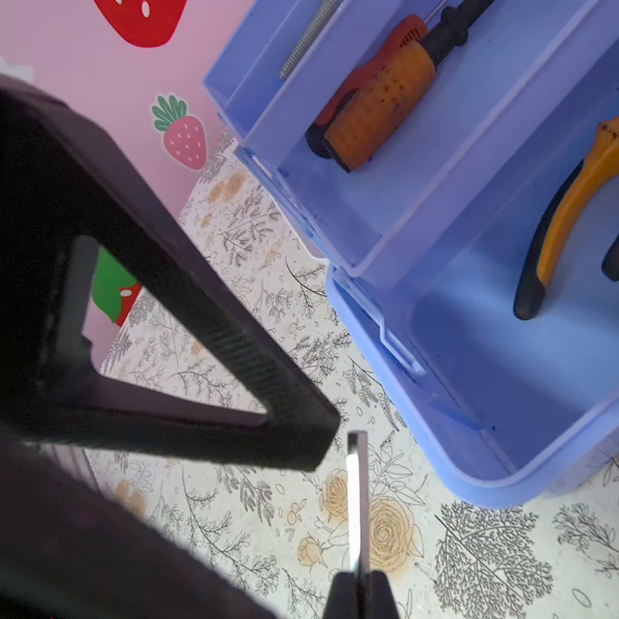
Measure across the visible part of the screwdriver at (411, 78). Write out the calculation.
Actual size ≈ 2.3 cm
Edges: (390, 60), (426, 91)
Size in pixels = √((426 - 390)² + (91 - 60)²) = 48 px
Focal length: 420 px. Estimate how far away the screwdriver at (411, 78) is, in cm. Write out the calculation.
Depth = focal length × actual size / size in pixels = 420 × 2.3 / 48 = 20.1 cm
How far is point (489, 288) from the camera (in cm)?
24.3
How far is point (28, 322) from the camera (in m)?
0.084
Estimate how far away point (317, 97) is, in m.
0.204
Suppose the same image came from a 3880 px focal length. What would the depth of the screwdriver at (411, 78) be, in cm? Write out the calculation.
Depth = focal length × actual size / size in pixels = 3880 × 2.3 / 48 = 185.9 cm
